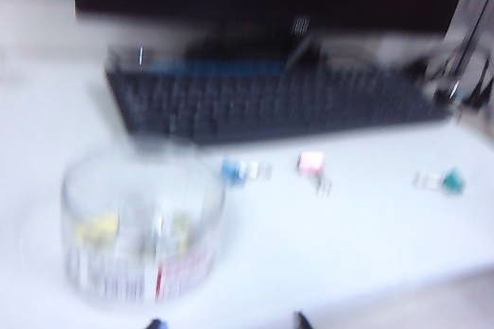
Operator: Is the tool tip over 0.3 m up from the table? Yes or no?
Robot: no
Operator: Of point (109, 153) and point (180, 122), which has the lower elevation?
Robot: The one that's lower is point (180, 122).
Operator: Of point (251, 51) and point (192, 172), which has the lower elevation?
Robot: The one that's lower is point (251, 51).
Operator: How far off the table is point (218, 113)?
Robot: Point (218, 113) is 0.024 m above the table.
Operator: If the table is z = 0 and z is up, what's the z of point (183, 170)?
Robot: Relative to the table, the height of point (183, 170) is 0.051 m.
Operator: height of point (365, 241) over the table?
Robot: Point (365, 241) is 0.000 m above the table.
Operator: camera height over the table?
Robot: The lens's height over the table is 0.235 m.
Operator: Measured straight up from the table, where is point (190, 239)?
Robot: Relative to the table, the height of point (190, 239) is 0.053 m.
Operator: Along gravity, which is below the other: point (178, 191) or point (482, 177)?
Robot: Of point (178, 191) and point (482, 177), point (482, 177) is lower.
